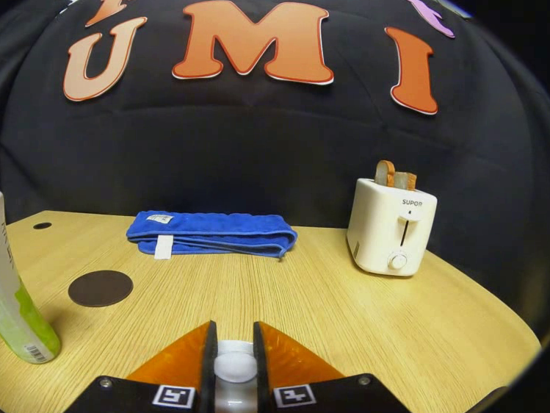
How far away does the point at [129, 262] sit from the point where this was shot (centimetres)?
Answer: Looks like 32.8 centimetres.
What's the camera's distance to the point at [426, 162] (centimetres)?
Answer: The point at [426, 162] sits about 55.8 centimetres away.
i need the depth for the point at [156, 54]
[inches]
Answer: The depth is 16.3 inches.
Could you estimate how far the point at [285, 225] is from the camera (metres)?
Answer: Its depth is about 0.510 metres.
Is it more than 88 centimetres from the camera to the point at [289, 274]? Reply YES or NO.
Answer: NO.
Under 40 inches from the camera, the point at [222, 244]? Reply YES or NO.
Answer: YES.
